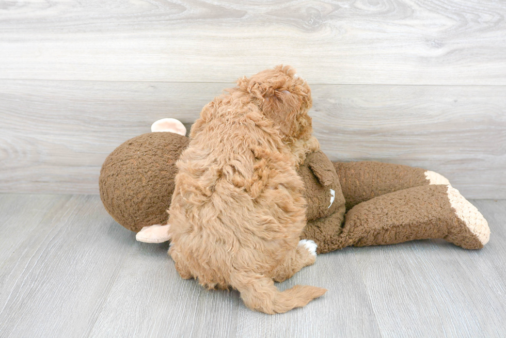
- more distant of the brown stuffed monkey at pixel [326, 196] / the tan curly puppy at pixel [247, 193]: the brown stuffed monkey
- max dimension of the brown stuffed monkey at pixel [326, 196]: 53.2 cm
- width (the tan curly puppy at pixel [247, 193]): 14.9 cm
